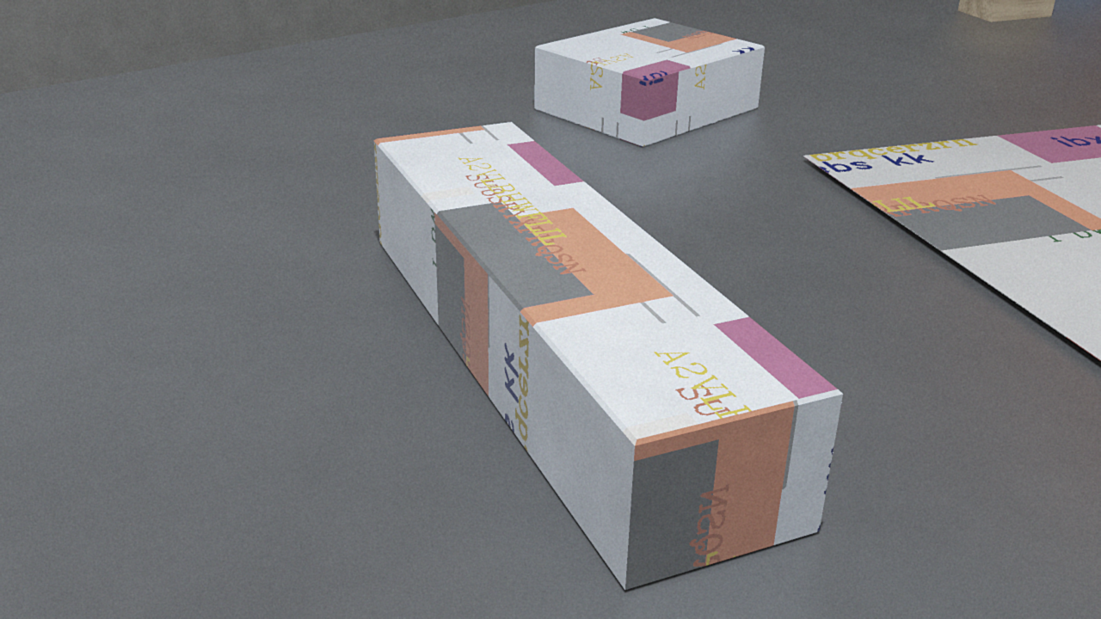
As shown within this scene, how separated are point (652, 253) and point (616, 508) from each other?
80 millimetres

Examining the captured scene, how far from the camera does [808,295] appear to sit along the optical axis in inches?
13.30

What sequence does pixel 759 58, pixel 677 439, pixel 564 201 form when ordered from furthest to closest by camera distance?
pixel 759 58
pixel 564 201
pixel 677 439

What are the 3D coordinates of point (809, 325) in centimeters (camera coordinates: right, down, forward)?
(7.6, 0.5, 32.1)

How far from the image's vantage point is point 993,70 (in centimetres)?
56.0

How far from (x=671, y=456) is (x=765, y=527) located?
35 mm

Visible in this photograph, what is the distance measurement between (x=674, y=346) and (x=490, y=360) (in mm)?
58

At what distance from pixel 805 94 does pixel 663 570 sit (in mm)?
346

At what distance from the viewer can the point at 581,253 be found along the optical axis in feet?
0.903

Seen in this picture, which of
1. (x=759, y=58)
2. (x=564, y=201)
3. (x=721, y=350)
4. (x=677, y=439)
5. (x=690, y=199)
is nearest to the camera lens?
(x=677, y=439)

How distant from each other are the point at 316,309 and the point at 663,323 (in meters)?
0.123

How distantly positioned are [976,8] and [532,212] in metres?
0.474

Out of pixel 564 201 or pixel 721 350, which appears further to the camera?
pixel 564 201

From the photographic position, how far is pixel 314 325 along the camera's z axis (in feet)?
1.036

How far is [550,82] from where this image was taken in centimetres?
47.8

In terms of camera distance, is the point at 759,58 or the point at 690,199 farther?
the point at 759,58

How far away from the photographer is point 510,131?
0.355 m

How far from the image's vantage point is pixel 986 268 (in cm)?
35.1

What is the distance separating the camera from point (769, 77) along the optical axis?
54.2cm

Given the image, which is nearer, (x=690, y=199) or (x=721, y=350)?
(x=721, y=350)

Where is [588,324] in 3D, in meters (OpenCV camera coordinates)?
(0.008, 0.003, 0.243)

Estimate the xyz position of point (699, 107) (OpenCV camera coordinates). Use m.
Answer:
(0.063, -0.086, 0.467)

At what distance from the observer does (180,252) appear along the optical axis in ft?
1.169
